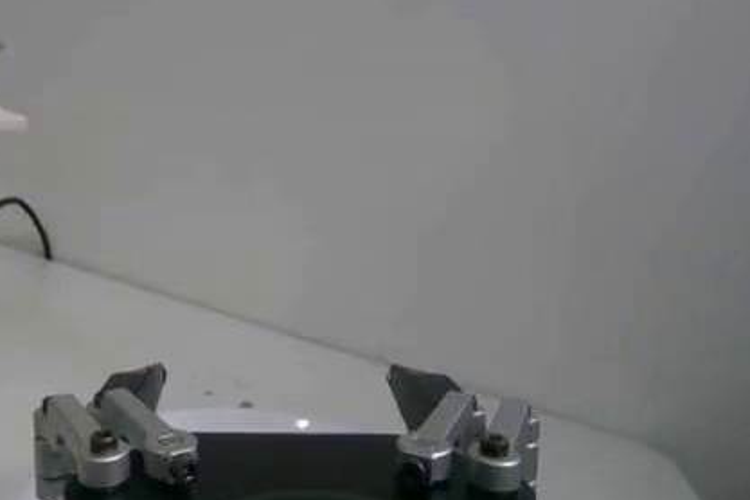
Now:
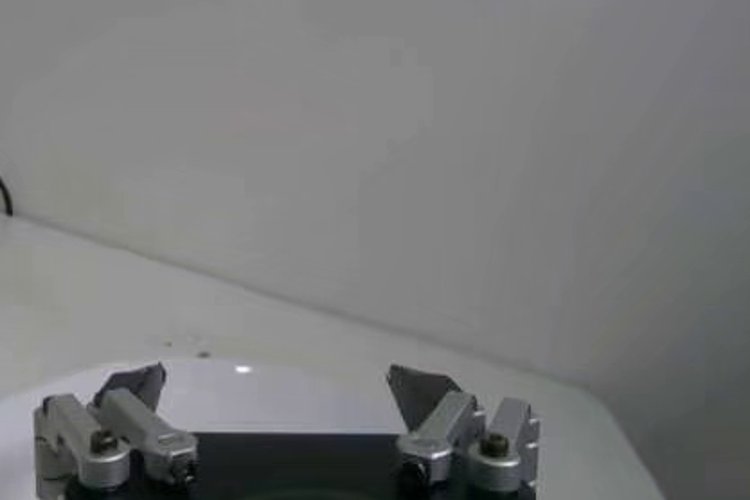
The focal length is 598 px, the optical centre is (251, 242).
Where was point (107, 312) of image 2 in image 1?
[146, 358]
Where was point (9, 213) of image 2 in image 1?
[48, 257]
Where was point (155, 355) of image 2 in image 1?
[197, 404]
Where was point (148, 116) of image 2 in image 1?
[188, 160]
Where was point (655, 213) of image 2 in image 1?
[719, 257]
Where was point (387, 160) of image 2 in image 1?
[432, 204]
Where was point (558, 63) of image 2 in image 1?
[609, 104]
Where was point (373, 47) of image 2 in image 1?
[416, 90]
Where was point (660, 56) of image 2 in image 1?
[718, 95]
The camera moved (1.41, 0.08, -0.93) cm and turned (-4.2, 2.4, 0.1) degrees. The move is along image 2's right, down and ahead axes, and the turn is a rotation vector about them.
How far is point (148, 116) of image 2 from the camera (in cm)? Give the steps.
Match in image 1: (188, 160)
Lens distortion: small
With the camera's turn undone = (188, 160) rotated by (4.2, -2.4, -0.1) degrees = (161, 114)
Disparity in x = 161 - 148 = 13 px
Pixels from centre = 161 - 251 = -90 px
Depth = (focal length · move right - pixels from centre · move ahead) / disparity = (598 · 1.41 - (-90) · (-0.93)) / 13 = (843.18 - 83.7) / 13 = 759.48 / 13 = 58.4 cm
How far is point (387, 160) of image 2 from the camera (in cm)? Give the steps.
Match in image 1: (432, 204)
Lens distortion: small
With the camera's turn undone = (432, 204) rotated by (4.2, -2.4, -0.1) degrees = (406, 160)
Disparity in x = 406 - 387 = 19 px
Pixels from centre = 406 - 251 = 155 px
Depth = (focal length · move right - pixels from centre · move ahead) / disparity = (598 · 1.41 - 155 · (-0.93)) / 19 = (843.18 - (-144.15)) / 19 = 987.33 / 19 = 52.0 cm
